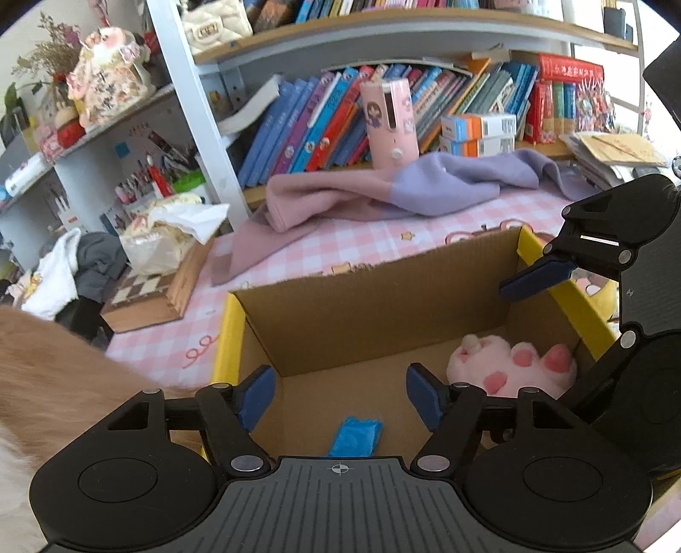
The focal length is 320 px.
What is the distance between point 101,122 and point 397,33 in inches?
24.24

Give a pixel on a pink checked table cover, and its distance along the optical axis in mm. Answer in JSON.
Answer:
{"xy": [341, 247], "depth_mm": 454}

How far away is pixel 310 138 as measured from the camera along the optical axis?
1.786ft

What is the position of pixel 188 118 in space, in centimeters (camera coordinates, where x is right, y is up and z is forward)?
(-25.1, 28.4, 41.5)

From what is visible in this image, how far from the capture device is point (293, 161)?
57.1 centimetres

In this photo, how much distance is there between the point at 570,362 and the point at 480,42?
715 millimetres

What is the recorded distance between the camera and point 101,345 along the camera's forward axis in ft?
1.451

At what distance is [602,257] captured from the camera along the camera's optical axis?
0.106m

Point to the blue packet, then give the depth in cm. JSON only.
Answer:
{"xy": [356, 435], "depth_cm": 22.5}

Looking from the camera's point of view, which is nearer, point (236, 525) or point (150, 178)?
point (236, 525)

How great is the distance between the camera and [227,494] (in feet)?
0.159

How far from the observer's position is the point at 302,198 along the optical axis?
0.458 meters

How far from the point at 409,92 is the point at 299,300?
1.374ft

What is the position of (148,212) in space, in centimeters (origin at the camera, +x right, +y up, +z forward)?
(-28.6, 11.8, 39.3)

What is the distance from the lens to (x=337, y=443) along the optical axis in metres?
0.223

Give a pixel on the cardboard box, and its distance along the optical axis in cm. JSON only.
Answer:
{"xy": [375, 306], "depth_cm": 25.3}

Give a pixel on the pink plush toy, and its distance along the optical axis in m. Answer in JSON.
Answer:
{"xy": [513, 368], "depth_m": 0.184}

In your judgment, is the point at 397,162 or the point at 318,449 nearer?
the point at 318,449

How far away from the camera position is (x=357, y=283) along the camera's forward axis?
23.7 cm

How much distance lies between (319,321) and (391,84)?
1.281 feet

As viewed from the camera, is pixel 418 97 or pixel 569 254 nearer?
pixel 569 254
